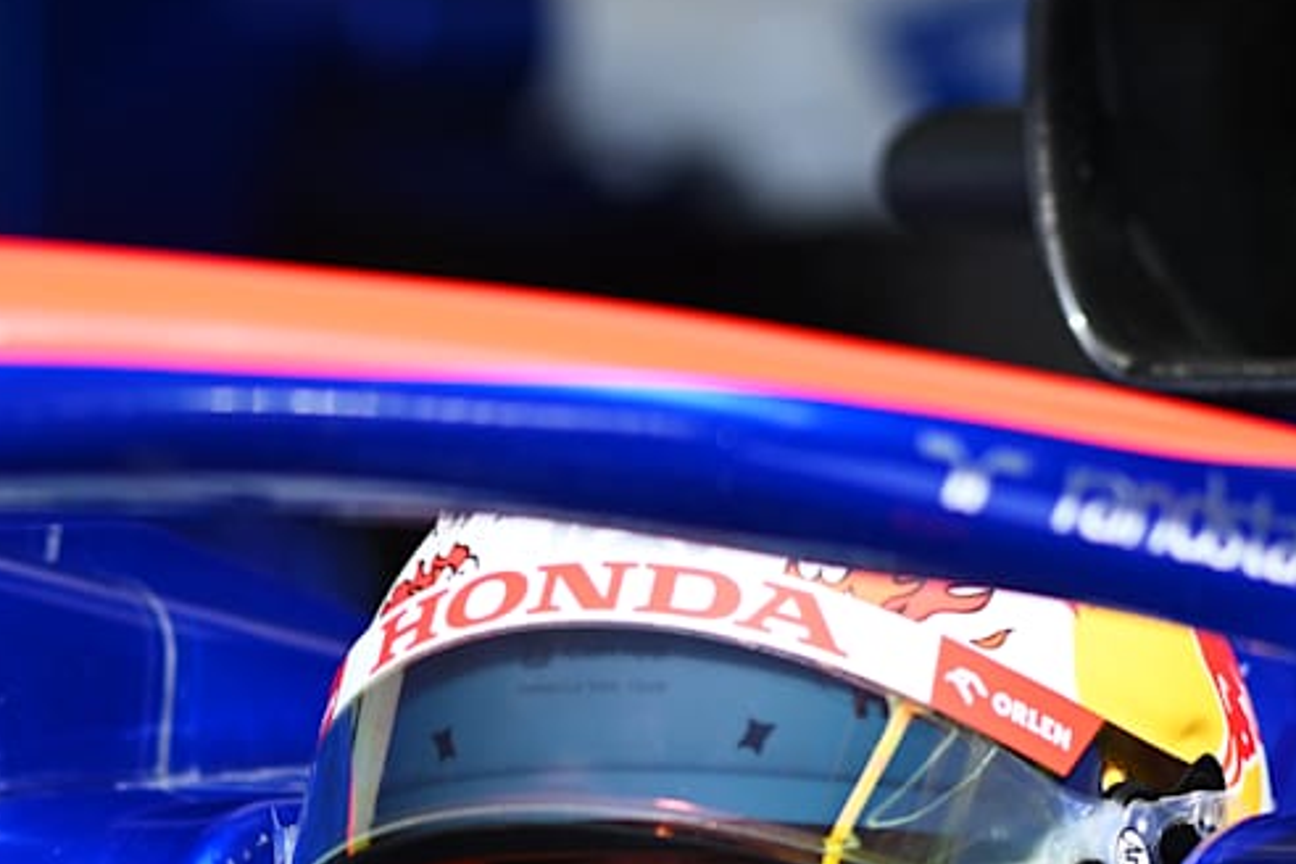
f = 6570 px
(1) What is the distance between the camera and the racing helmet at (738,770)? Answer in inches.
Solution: Looks like 75.5 in.
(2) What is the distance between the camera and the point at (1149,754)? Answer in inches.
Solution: Looks like 77.7 in.
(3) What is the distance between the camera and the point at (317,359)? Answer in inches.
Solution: Looks like 60.0 in.
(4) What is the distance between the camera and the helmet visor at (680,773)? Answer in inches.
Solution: Looks like 75.4 in.
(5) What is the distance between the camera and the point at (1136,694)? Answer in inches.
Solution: Looks like 77.9 in.
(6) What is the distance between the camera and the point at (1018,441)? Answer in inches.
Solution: Looks like 61.9 in.
